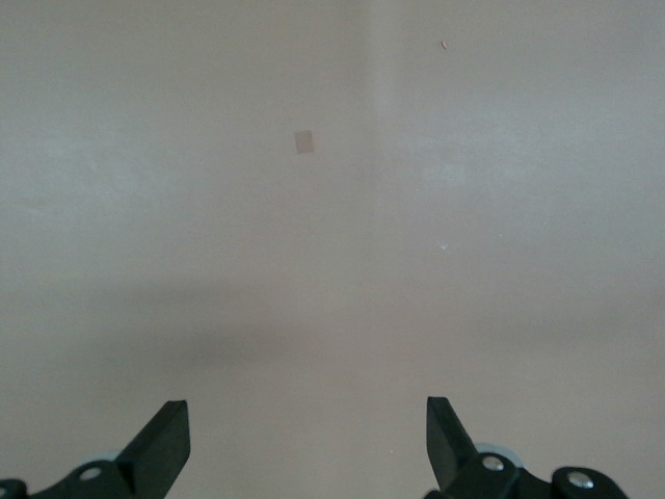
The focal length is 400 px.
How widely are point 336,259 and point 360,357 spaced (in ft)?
0.49

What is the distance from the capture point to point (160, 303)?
0.58m

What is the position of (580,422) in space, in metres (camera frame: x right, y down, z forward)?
(0.369, 0.255, 0.603)

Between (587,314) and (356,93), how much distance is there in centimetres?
45.9

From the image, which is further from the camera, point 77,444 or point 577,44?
point 77,444

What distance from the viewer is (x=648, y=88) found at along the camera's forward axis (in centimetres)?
54.9

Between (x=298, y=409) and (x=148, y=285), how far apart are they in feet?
0.93

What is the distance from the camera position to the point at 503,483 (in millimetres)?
96

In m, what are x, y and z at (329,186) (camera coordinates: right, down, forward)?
(-0.008, -0.094, 0.561)

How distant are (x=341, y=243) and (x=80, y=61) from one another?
1.415ft

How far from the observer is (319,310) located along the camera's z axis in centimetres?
58.1

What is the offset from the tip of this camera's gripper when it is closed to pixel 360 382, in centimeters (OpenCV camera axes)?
(4.6, 12.6, 42.9)

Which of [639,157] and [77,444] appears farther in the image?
[77,444]

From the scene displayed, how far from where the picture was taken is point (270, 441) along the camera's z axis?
0.60 metres

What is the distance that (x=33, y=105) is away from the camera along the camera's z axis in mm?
546

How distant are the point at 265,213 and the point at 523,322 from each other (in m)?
0.40

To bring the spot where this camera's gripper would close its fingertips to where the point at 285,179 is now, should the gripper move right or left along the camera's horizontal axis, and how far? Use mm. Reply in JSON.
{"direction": "left", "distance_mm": 60}

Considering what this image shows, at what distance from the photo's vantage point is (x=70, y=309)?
57.8 centimetres

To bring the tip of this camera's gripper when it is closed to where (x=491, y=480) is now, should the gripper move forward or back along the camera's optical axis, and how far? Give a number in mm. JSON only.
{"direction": "back", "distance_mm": 66}

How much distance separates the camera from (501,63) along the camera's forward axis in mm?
544

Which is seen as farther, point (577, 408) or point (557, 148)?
point (577, 408)

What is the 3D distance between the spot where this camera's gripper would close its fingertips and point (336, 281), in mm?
413

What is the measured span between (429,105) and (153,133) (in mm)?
382

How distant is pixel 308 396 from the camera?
0.59m

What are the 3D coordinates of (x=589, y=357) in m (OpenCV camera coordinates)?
(0.376, 0.153, 0.591)
